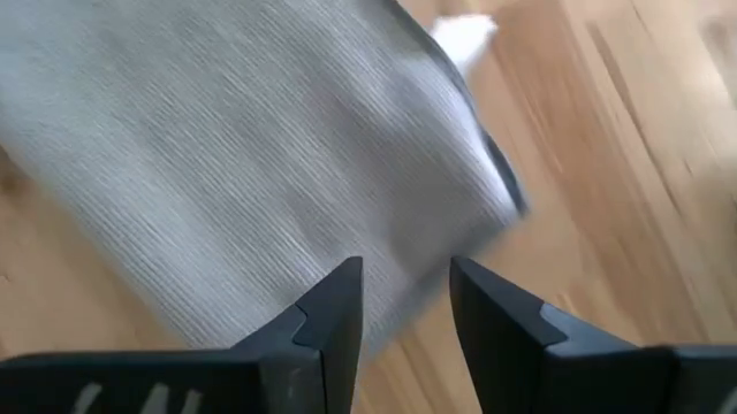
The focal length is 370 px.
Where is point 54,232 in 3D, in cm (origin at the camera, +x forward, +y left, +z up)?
(14.3, 12.3, -0.9)

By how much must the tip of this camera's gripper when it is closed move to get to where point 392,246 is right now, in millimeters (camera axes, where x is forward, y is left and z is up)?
(41, 3, 3)

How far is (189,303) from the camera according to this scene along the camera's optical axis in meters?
0.14

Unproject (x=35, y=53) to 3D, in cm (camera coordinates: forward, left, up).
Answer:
(14.5, 13.2, 6.1)

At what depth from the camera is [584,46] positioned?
16.3 cm

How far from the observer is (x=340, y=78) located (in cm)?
14.7

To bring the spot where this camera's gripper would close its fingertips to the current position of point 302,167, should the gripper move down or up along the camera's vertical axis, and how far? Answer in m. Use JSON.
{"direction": "up", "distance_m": 0.035}

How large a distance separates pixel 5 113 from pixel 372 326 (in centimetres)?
16.1

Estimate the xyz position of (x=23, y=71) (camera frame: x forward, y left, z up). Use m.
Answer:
(0.143, 0.135, 0.053)

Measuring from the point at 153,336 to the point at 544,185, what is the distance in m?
0.17

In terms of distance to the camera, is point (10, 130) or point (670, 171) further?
point (670, 171)

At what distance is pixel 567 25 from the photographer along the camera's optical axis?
0.536 ft

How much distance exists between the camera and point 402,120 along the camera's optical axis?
14.6 cm

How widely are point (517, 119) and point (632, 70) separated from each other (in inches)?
2.31

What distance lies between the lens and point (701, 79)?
0.547 ft

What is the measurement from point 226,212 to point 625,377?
0.446ft

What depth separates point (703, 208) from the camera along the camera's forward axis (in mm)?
163

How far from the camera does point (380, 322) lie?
14.9cm

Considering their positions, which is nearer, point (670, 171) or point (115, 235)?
point (115, 235)

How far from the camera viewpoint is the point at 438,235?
150 mm

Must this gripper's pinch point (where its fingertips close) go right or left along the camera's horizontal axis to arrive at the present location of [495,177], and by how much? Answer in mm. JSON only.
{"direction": "right", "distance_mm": 38}

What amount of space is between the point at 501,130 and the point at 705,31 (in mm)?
107

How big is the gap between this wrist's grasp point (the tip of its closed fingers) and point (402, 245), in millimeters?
41

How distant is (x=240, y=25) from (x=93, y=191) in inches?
3.34
